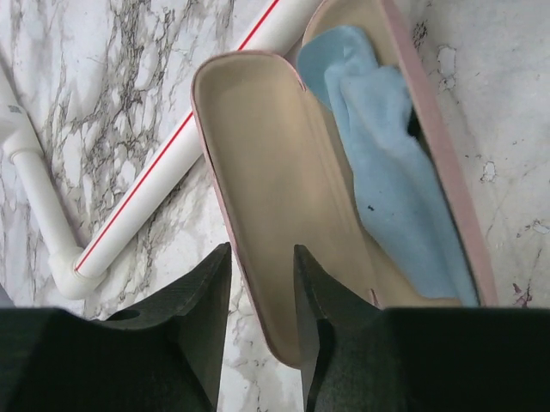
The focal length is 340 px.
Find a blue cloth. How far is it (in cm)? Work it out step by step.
Pixel: (401, 205)
Edge pixels: (332, 29), (444, 297)
Span in the image = √((444 - 332)² + (297 - 29)²) = 290 px
True span ≈ 12.2 cm
Depth = focal length × true span / span in the image = 340 × 12.2 / 290 = 14.3 cm
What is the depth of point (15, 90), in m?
0.41
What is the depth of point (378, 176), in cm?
13.6
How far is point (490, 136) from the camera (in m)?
0.15
